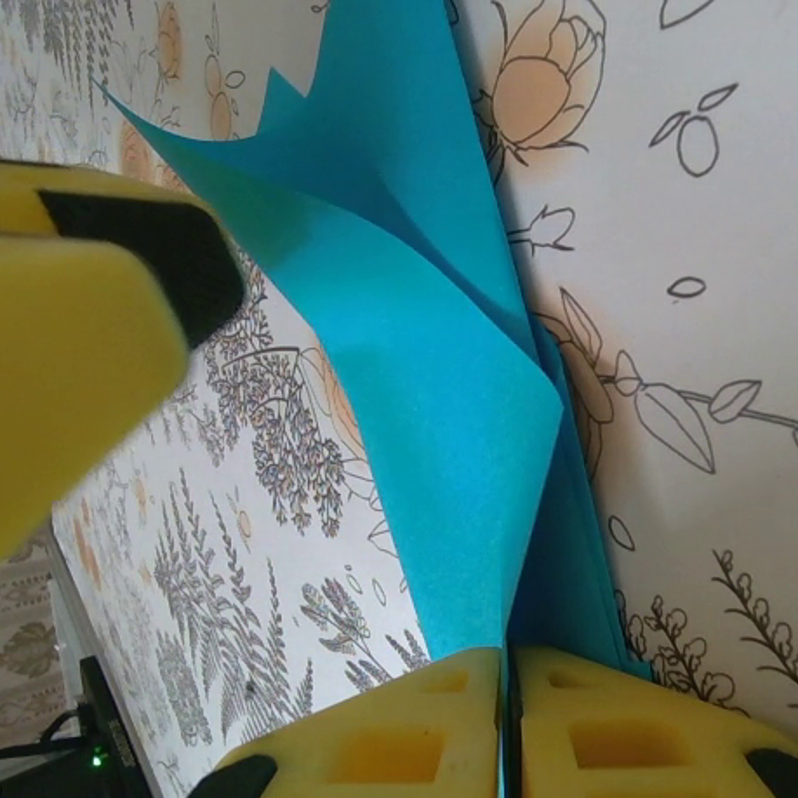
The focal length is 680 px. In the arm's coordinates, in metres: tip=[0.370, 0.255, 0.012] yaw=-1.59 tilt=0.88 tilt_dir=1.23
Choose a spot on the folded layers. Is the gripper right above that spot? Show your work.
Folded layers: at (449, 409)
Where the gripper would land: (540, 660)
Gap right in the image ≈ -0.016 m
Gap up in the image ≈ 0.035 m
Image right, in the arm's axes = (cos(yaw), sin(yaw)) = (cos(-1.59), sin(-1.59)) = (-0.019, -1.000)
Image up, in the arm's axes = (-sin(yaw), cos(yaw)) = (1.000, -0.019)
Move = gap right × image right + gap up × image up = -0.016 × (-0.019, -1.000) + 0.035 × (1.000, -0.019) = (0.035, 0.015) m
Goal = tip + move = (0.370, 0.255) + (0.035, 0.015) = (0.405, 0.270) m
Length of the move = √(0.035² + 0.015²) = 0.038 m
Lined up (within 0.02 m)? 0.038 ≥ 0.02, so no
